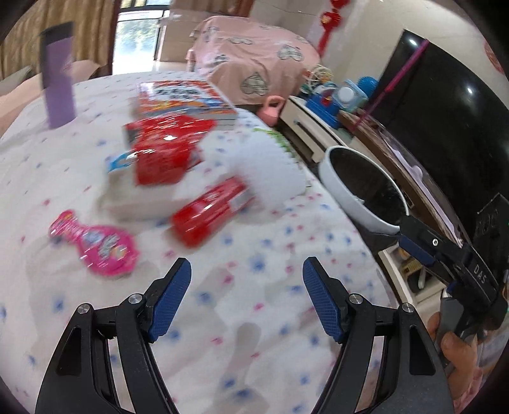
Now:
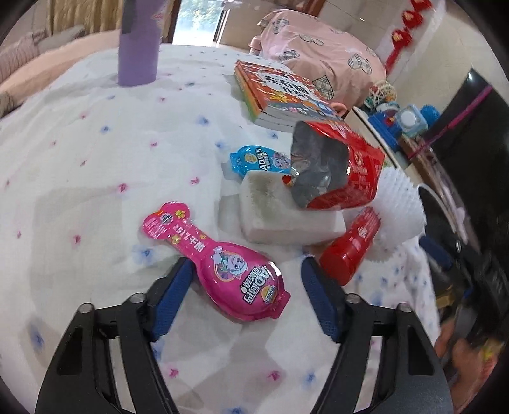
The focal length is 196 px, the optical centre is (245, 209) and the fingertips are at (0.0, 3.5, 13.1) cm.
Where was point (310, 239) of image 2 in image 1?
[160, 210]
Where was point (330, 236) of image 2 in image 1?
[177, 205]
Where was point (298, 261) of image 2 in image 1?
[157, 230]
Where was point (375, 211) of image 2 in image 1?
[237, 177]
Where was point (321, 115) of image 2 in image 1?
[202, 110]
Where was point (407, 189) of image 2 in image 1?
[271, 151]
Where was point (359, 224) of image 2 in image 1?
[212, 190]
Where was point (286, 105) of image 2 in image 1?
[164, 111]
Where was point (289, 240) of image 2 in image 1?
[143, 214]
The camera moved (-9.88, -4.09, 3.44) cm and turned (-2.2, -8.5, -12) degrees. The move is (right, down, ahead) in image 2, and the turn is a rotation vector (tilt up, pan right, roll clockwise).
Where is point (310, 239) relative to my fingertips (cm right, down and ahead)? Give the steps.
Same point in image 1: (160, 210)
Lens distortion: too large to triangulate
Depth by eye ≈ 13.8 cm
Right of the camera ≈ 4.8 cm
Down from the camera ≈ 2.2 cm
Offset = (right, down, depth) − fingertips = (4.8, 2.2, 13.8) − (0.0, 3.5, 13.1) = (4.8, -1.3, 0.7) cm
Between the fingers? maybe
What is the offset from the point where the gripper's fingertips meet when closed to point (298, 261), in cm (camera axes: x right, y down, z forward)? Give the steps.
Same point in image 1: (157, 230)
Lens distortion: too large to triangulate
Depth by eye ≈ 14.0 cm
Right of the camera ≈ 4.0 cm
Down from the camera ≈ 4.0 cm
Offset = (right, down, depth) − fingertips = (4.0, 4.0, 14.0) − (0.0, 3.5, 13.1) = (4.0, 0.5, 0.9) cm
Between the fingers? maybe
